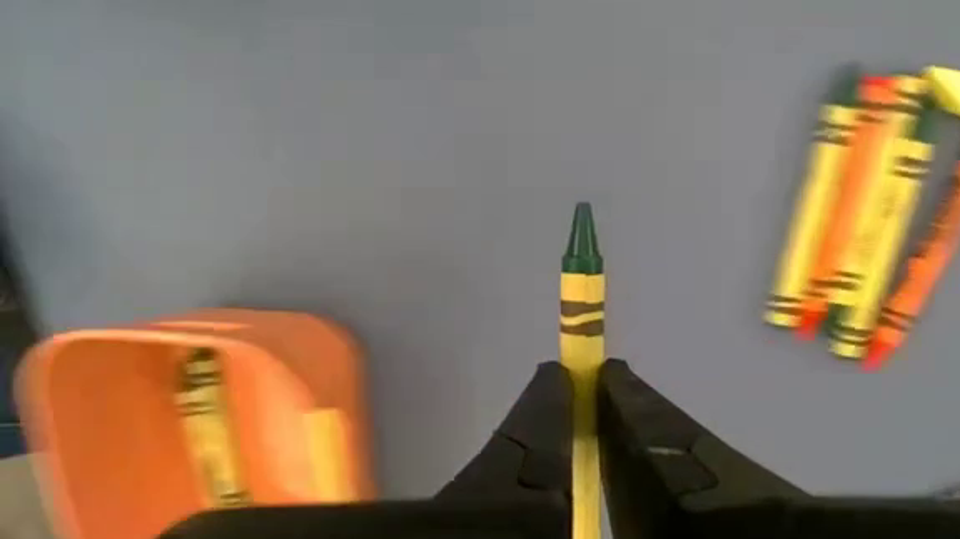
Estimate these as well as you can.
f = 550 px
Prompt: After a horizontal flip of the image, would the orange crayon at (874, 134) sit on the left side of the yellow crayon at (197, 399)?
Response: Yes

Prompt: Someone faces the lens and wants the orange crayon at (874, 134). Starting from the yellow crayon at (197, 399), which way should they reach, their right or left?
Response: Left

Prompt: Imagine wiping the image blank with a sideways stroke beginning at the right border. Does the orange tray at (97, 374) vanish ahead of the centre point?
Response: No

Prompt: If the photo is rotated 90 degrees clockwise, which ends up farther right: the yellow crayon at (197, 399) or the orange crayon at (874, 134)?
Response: The orange crayon

